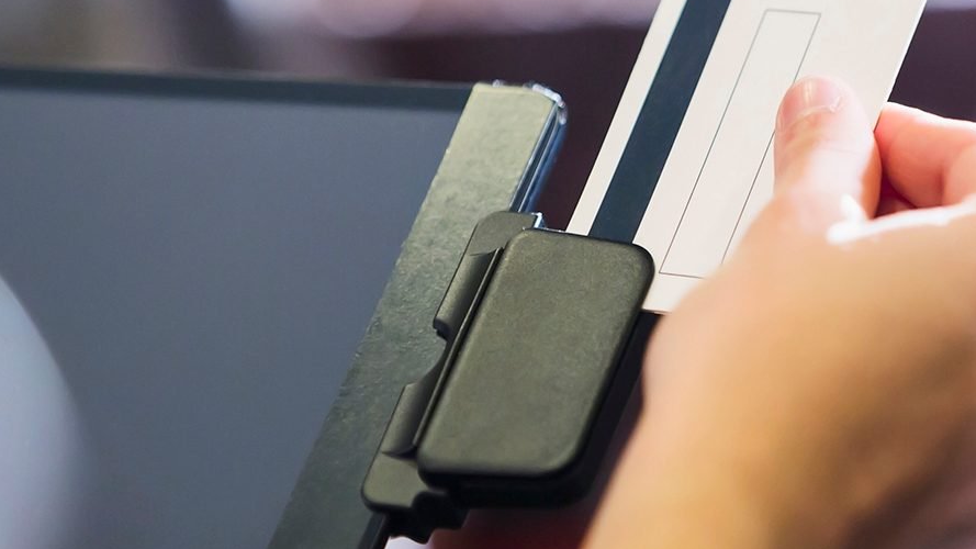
the black plastic housing at (516, 377) camera range: 38.5 cm
the black plastic housing at (516, 377) aperture needed: 3.5 cm
the black magnetic stripe at (671, 92) depth: 42.5 cm
distance between the black magnetic stripe at (671, 92) and the black plastic housing at (516, 377): 7.2 cm
longest side of the black plastic housing at (516, 377): 5.9 cm
